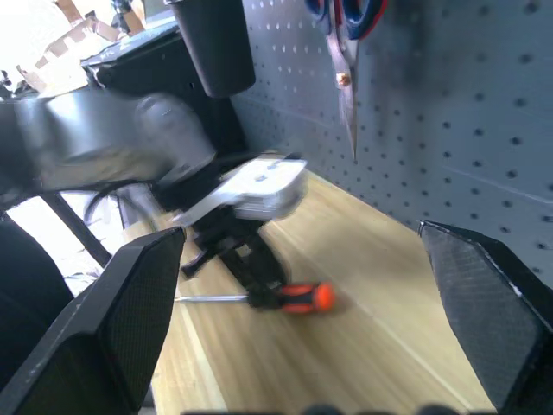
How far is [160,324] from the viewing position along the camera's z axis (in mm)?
83

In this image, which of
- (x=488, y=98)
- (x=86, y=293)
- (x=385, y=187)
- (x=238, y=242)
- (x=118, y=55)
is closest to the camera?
(x=86, y=293)

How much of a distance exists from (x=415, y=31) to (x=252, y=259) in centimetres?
21.3

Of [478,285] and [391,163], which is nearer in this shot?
[478,285]

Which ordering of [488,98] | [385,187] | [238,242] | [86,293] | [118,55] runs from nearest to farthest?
[86,293], [488,98], [238,242], [385,187], [118,55]

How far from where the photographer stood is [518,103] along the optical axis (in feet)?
0.667

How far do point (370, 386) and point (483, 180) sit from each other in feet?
0.570

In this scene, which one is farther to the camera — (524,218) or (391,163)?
(391,163)

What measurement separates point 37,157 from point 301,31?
0.278 meters

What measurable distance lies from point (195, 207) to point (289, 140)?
1.011 feet

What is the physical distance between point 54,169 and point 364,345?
0.261 m

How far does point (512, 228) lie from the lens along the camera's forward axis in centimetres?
25.1

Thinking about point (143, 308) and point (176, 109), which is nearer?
point (143, 308)

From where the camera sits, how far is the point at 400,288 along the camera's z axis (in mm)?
295

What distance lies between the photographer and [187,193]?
28.5cm

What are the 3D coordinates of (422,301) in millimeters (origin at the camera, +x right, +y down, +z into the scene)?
(123, 77, 278)

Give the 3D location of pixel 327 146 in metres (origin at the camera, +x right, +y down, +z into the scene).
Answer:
(0.069, -0.079, 0.436)

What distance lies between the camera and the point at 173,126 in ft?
0.883

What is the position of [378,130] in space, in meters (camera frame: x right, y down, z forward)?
(0.102, -0.076, 0.329)

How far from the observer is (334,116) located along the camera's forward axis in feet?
1.269

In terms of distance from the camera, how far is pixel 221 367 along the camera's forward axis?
0.937ft

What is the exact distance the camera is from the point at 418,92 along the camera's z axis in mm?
263

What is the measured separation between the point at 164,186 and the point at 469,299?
248mm
